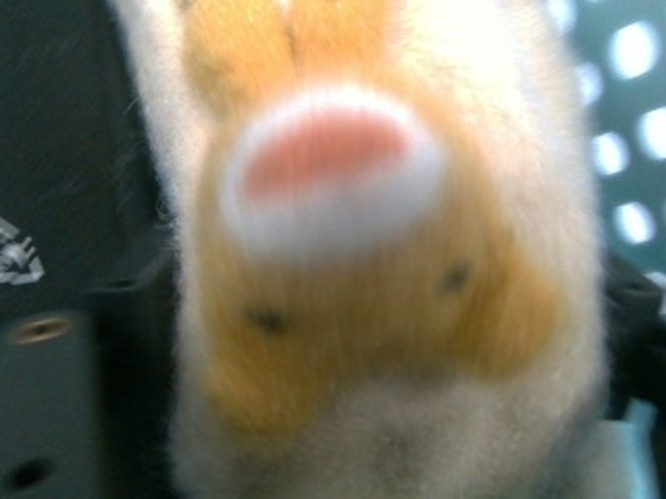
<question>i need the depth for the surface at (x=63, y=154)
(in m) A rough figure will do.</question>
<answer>About 0.09 m.</answer>
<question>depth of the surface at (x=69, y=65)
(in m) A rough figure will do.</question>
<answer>About 0.09 m.</answer>
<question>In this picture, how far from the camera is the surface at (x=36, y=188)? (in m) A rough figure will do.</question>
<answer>About 0.09 m.</answer>
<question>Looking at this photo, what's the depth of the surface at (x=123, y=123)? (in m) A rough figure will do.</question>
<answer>About 0.09 m.</answer>
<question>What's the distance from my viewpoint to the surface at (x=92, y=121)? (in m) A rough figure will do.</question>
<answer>About 0.10 m.</answer>
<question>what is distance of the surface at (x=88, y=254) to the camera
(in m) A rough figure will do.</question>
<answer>About 0.09 m.</answer>
